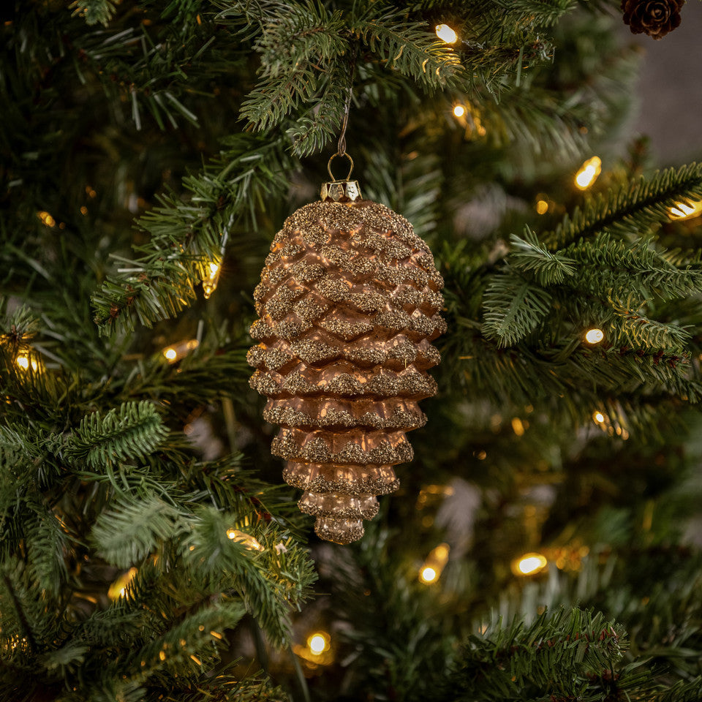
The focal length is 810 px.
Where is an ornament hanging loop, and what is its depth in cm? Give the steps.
Pixel: (345, 183)
Edge pixels: (339, 201), (354, 52)
Span in the image = √((354 - 339)² + (201 - 52)²) = 150 px
Real span ≈ 5.1 cm
Distance from the camera = focal length × real span / span in the image = 810 × 5.1 / 150 = 27.5 cm
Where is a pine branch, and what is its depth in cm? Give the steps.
Pixel: (193, 232)
Edge pixels: (101, 332), (281, 137)
Span in the image = √((281 - 101)² + (332 - 137)²) = 265 px
Real span ≈ 9.0 cm
Distance from the camera = focal length × real span / span in the image = 810 × 9.0 / 265 = 27.5 cm
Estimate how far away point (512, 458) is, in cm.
39.9
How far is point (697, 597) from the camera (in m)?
0.334
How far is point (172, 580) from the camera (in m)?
0.248
